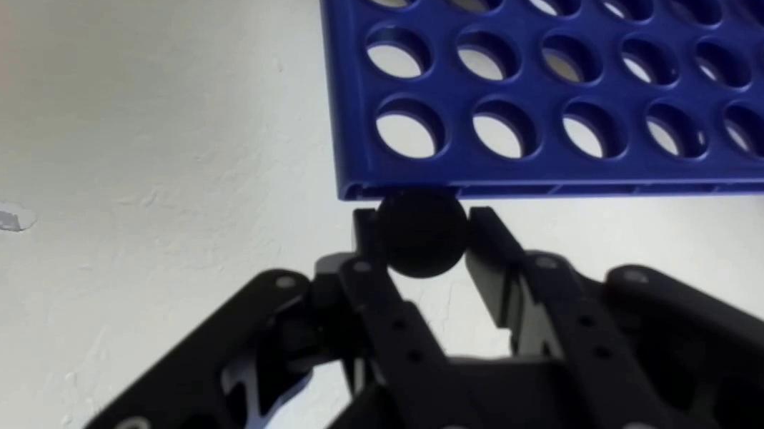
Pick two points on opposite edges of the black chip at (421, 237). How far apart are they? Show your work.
Physical span ≈ 2.8 cm
Edges: (421, 188), (421, 278)
Apparent span = 278 − 188 = 90 px
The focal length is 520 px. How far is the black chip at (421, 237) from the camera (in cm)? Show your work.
Depth = focal length × physical span ÷ apparent span = 520 × 2.8 ÷ 90 = 16.2 cm
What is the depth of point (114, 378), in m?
0.238
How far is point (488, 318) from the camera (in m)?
0.391
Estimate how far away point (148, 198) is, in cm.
27.4
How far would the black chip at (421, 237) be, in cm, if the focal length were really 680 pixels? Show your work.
Depth = focal length × physical span ÷ apparent span = 680 × 2.8 ÷ 90 = 21.2 cm
